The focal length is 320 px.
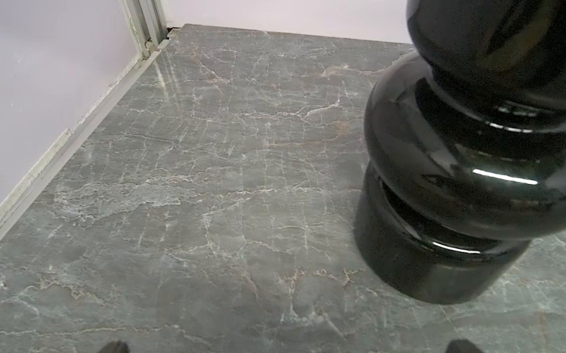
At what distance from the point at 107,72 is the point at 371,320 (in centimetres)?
38.1

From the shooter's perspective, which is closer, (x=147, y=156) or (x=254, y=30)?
(x=147, y=156)

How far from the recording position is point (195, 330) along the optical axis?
0.185 metres

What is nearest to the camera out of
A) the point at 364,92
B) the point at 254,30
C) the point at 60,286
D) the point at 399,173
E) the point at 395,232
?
the point at 399,173

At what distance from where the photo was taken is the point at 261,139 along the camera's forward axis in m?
0.283

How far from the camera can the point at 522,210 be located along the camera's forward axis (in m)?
0.127

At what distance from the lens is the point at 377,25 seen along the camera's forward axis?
1.360 feet

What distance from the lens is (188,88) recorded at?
33.4cm

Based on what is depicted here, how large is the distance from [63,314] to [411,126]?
214 mm

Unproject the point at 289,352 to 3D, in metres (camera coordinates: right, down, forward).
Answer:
(0.004, 0.089, 0.177)

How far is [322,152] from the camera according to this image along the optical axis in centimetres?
27.2

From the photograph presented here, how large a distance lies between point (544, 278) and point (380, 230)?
11.2 centimetres

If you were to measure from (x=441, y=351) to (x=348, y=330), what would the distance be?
0.049 m

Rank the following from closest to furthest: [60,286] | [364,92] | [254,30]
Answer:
[60,286]
[364,92]
[254,30]

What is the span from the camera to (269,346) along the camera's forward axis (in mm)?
179

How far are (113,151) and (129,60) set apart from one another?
0.188m

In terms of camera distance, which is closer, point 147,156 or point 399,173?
point 399,173

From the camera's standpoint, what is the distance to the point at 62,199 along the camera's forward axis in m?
0.247

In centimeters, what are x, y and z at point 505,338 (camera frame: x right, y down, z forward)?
(12.2, 8.3, 18.0)

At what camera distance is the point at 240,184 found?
9.93 inches

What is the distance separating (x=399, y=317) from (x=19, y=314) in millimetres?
224

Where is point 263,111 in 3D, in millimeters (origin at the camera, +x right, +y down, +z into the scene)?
(-18, -58, 308)

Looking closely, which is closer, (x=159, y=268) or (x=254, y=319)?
(x=254, y=319)
